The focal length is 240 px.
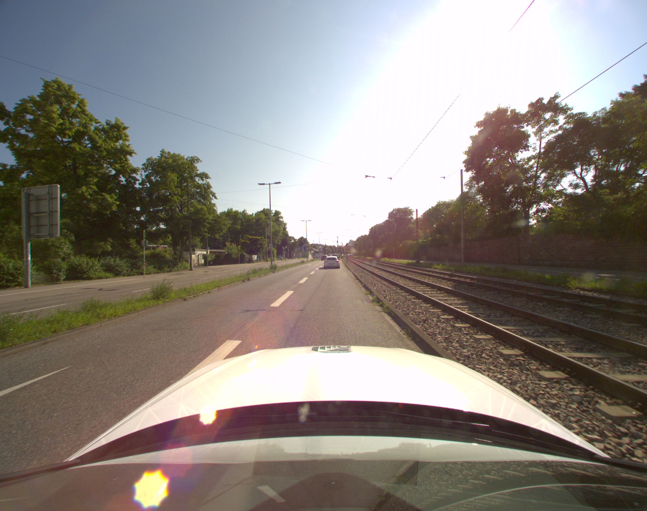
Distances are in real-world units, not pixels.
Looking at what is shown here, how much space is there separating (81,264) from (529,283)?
27962mm

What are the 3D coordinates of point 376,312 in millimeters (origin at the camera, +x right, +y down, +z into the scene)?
(1317, 1554, 6543)

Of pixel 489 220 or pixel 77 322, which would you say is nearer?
pixel 77 322

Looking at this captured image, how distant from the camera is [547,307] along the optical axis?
5999 mm

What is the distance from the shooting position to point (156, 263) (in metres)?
25.7

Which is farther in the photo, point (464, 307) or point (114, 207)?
point (114, 207)

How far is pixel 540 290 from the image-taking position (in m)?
8.63

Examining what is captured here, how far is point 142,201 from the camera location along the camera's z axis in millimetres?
25795

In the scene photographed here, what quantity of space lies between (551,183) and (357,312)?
1757 centimetres

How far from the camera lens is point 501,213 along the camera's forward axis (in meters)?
21.2

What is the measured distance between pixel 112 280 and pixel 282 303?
690 inches

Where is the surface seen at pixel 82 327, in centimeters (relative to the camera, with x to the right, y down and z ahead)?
(-504, 150, 497)

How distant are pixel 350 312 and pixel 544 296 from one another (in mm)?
5431

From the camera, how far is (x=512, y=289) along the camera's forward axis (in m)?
9.50

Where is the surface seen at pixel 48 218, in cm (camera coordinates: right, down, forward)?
(-1588, -199, 1374)

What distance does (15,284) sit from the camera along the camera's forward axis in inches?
536

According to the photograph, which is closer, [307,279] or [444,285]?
[444,285]

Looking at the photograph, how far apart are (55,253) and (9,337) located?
18.4 metres

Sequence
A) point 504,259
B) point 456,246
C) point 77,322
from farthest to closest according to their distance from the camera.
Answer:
point 456,246
point 504,259
point 77,322

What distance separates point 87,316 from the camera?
5.45 m

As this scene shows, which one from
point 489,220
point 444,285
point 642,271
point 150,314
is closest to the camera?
point 150,314

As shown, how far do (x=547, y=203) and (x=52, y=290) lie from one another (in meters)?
32.5

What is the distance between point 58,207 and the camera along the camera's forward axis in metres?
13.6
